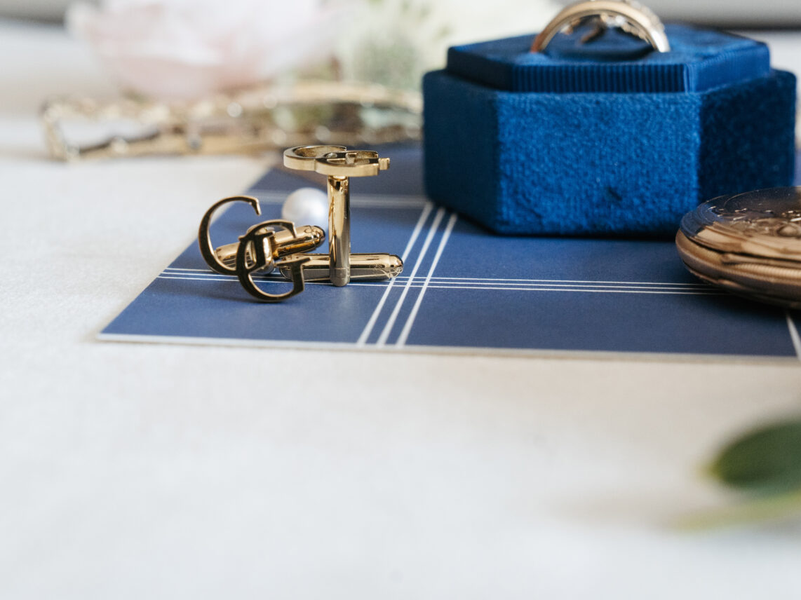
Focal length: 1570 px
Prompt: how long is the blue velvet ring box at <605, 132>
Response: I'd guess 6.0cm.

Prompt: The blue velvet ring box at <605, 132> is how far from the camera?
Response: That's 25.0cm.

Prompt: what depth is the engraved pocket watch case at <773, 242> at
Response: It's roughly 21.3cm from the lens.

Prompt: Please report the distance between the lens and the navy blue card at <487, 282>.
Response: I'd estimate 23.7cm.

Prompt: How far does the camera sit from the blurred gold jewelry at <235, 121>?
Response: It's 33.5cm away.

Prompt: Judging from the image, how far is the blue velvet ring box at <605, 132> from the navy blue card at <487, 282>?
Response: Straight line: 3.4cm.

